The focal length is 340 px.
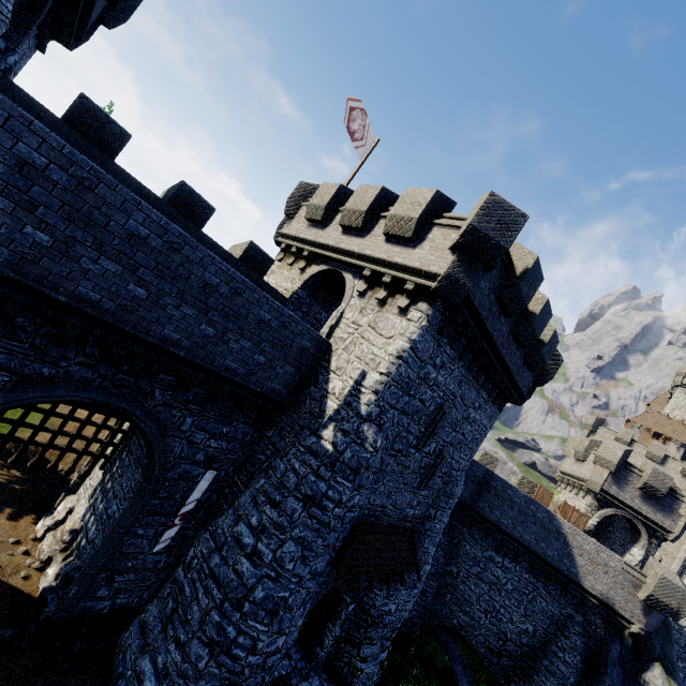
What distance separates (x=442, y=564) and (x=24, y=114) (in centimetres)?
2557

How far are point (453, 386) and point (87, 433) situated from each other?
20131mm

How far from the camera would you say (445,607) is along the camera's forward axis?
21.0 m

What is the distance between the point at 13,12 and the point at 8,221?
5.31 m

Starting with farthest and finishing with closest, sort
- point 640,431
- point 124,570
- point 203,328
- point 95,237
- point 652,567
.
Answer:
point 640,431 > point 652,567 > point 124,570 > point 203,328 > point 95,237

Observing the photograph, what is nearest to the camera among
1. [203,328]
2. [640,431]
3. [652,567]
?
[203,328]

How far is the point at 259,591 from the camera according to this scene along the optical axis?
8.98 meters

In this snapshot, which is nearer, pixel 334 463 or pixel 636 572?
pixel 334 463

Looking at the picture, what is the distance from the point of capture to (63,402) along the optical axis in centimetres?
786

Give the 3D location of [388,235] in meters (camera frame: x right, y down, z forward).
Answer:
(1.59, -3.76, 11.97)

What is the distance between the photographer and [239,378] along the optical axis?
1016cm

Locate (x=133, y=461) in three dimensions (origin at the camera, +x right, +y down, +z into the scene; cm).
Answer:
(-685, 387, 1122)

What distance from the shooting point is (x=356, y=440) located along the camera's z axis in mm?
9953

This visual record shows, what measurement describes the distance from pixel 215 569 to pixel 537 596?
2047 centimetres

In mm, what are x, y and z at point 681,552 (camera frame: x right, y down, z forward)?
(30564, 18939, 31000)

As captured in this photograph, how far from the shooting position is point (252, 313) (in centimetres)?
966

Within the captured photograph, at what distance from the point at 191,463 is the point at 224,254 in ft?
23.3

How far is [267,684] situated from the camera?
10.1 metres

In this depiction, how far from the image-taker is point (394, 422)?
10977 millimetres

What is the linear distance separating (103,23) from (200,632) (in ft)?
59.1

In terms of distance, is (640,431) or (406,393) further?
(640,431)

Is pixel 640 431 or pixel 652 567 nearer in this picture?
pixel 652 567

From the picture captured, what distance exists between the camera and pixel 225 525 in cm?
1026
